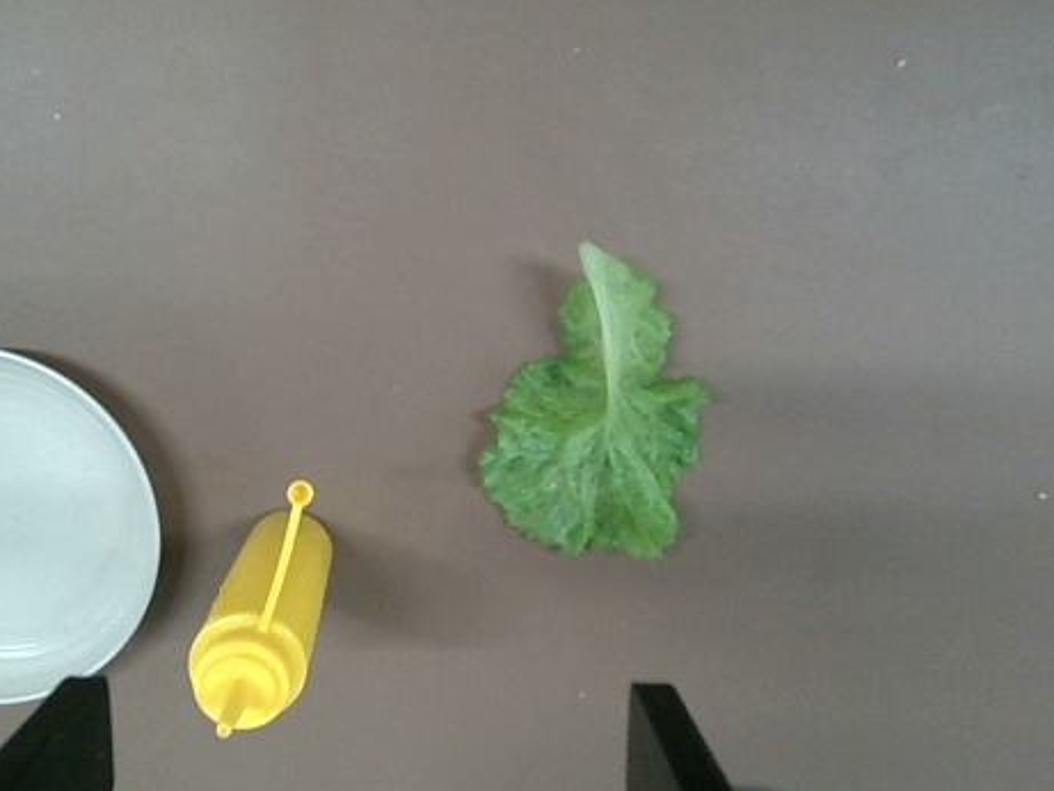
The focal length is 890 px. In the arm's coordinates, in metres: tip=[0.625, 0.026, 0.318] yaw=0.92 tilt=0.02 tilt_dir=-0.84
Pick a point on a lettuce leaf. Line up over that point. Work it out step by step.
Lettuce leaf: at (584, 458)
Going straight down, the gripper lands at: (412, 409)
Gap right in the picture ≈ 0.090 m
Gap up in the picture ≈ -0.024 m
Picture right, in the arm's axes = (cos(yaw), sin(yaw)) = (cos(0.92), sin(0.92)) = (0.606, 0.796)
Picture up, in the arm's axes = (-sin(yaw), cos(yaw)) = (-0.796, 0.606)
Move = gap right · picture right + gap up · picture up = 0.090 · (0.606, 0.796) + (-0.024) · (-0.796, 0.606) = (0.074, 0.057) m
New position = tip + move = (0.625, 0.026) + (0.074, 0.057) = (0.699, 0.083) m
Distance to move = √(0.074² + 0.057²) = 0.093 m
Lined up to begin with (within 0.02 m)? 0.093 ≥ 0.02, so no
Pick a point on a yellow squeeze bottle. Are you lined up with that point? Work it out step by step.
Yellow squeeze bottle: at (250, 661)
Going straight down, the gripper lands at: (412, 409)
Gap right in the picture ≈ -0.061 m
Gap up in the picture ≈ -0.073 m
Picture right, in the arm's axes = (cos(yaw), sin(yaw)) = (cos(0.92), sin(0.92)) = (0.606, 0.796)
Picture up, in the arm's axes = (-sin(yaw), cos(yaw)) = (-0.796, 0.606)
Move = gap right · picture right + gap up · picture up = -0.061 · (0.606, 0.796) + (-0.073) · (-0.796, 0.606) = (0.021, -0.093) m
New position = tip + move = (0.625, 0.026) + (0.021, -0.093) = (0.646, -0.067) m
Distance to move = √(0.021² + (-0.093)²) = 0.095 m
Lined up (within 0.02 m)? 0.095 ≥ 0.02, so no
